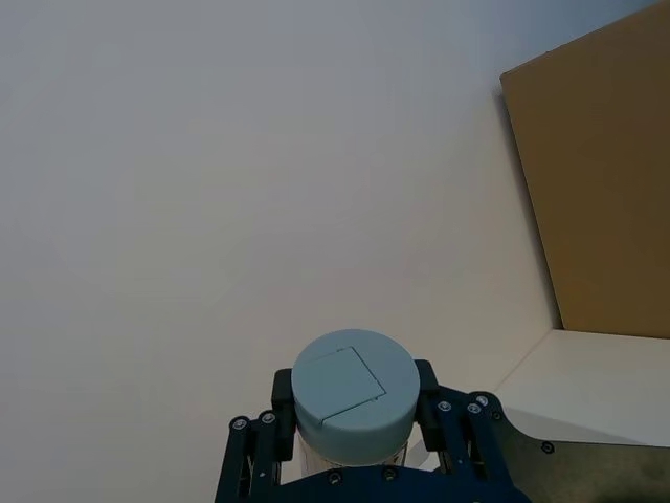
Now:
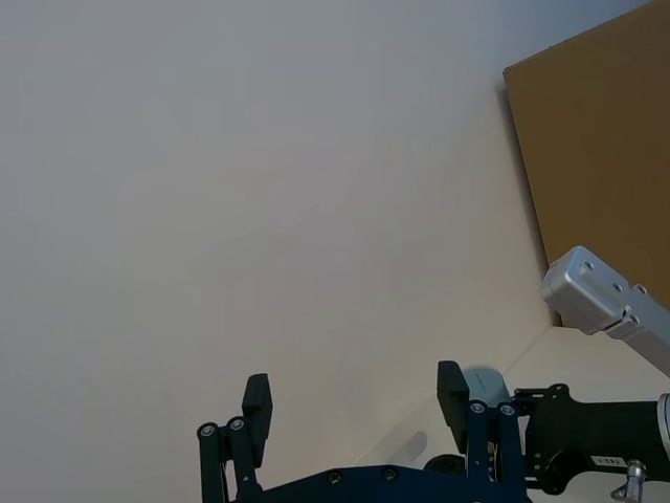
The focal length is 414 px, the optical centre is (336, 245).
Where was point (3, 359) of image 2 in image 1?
[8, 377]
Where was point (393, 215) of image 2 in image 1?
[393, 223]
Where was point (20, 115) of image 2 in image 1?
[22, 133]
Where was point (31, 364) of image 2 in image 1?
[36, 380]
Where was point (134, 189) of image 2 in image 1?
[136, 203]
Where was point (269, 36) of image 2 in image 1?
[268, 48]
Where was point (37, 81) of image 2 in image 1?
[39, 99]
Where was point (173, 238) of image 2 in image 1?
[175, 251]
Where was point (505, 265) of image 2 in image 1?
[505, 270]
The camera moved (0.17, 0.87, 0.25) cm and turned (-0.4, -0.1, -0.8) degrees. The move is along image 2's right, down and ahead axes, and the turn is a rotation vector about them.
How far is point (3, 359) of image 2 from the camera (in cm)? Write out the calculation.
In image 1: (8, 377)
Lens distortion: small
Without the rotation = (8, 377) rotated by (0.4, 0.1, 0.8) degrees = (8, 369)
Parallax in y = 369 - 359 = 10 px
Pixels from centre = 369 - 245 = 124 px
Depth = (focal length * move down - pixels from centre * move ahead) / parallax = (414 * 0.87 - 124 * 0.25) / 10 = (360.18 - 31) / 10 = 329.18 / 10 = 32.9 cm
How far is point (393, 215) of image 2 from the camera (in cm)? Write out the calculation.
In image 1: (393, 223)
Lens distortion: small
Without the rotation = (393, 223) rotated by (0.4, 0.1, 0.8) degrees = (394, 221)
Parallax in y = 221 - 215 = 6 px, too small to triangulate
Depth ≈ 60.3 cm
